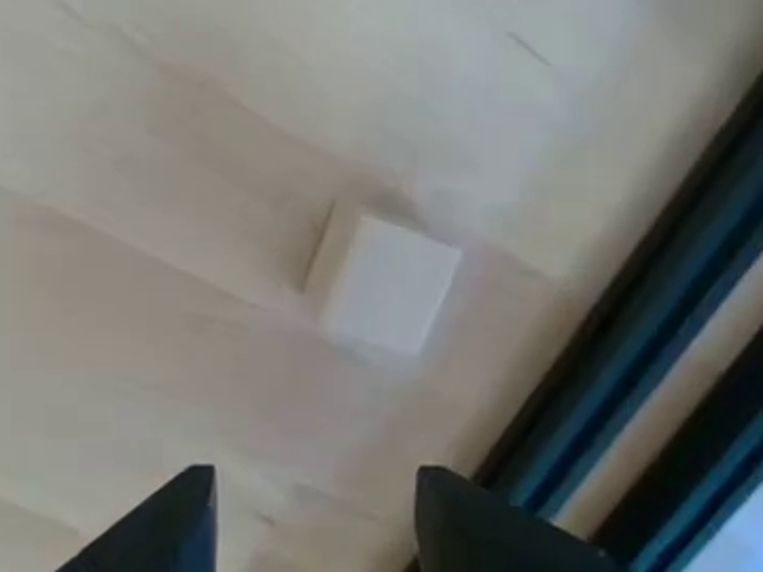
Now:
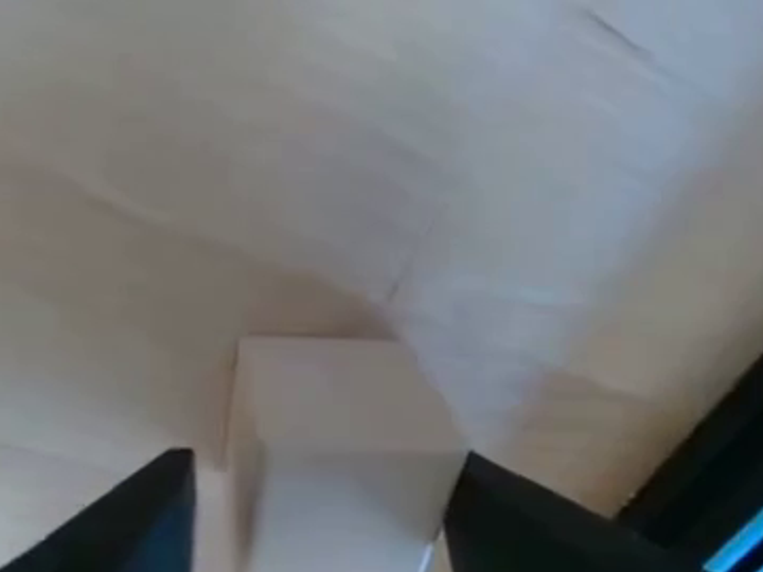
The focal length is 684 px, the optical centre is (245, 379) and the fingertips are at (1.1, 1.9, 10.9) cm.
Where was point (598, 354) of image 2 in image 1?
[522, 239]
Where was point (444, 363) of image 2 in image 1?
[431, 234]
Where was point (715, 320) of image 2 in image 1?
[592, 225]
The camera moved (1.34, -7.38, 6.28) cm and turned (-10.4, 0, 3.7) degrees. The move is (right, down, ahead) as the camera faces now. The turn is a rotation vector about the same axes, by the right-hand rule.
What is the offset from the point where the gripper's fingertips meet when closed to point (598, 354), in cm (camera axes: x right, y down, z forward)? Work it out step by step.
Match in image 1: (522, 239)
Lens distortion: small
Without the rotation = (522, 239) rotated by (10.4, 0, -3.7) degrees = (524, 84)
Disparity in y = 84 - 354 = -270 px
Pixels from centre = 84 - 379 = -295 px
Depth = (focal length * move down - pixels from centre * move ahead) / disparity = (684 * (-7.38) - (-295) * 6.28) / (-270) = (-5047.92 - (-1852.6)) / (-270) = -3195.32 / (-270) = 11.8 cm
Right of the camera = (x - centre x) * depth / focal length = (598 - 245) * 11.8 / 684 = 6.1 cm
Down from the camera = (y - centre y) * depth / focal length = (354 - 379) * 11.8 / 684 = -0.4 cm
From the fingertips = (right, down, depth) - fingertips = (6.1, -0.4, 11.8) - (1.1, 1.9, 10.9) = (5.0, -2.3, 0.9) cm
Would the fingertips close on that exact spot? no
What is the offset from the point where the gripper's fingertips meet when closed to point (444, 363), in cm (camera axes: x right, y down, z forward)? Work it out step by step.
Match in image 1: (431, 234)
Lens distortion: small
Without the rotation = (431, 234) rotated by (10.4, 0, -3.7) degrees = (428, 85)
Disparity in y = 85 - 363 = -278 px
Pixels from centre = 85 - 379 = -294 px
Depth = (focal length * move down - pixels from centre * move ahead) / disparity = (684 * (-7.38) - (-294) * 6.28) / (-278) = (-5047.92 - (-1846.32)) / (-278) = -3201.6 / (-278) = 11.5 cm
Right of the camera = (x - centre x) * depth / focal length = (444 - 245) * 11.5 / 684 = 3.3 cm
Down from the camera = (y - centre y) * depth / focal length = (363 - 379) * 11.5 / 684 = -0.3 cm
From the fingertips = (right, down, depth) - fingertips = (3.3, -0.3, 11.5) - (1.1, 1.9, 10.9) = (2.2, -2.2, 0.6) cm
Would the fingertips close on that exact spot? maybe
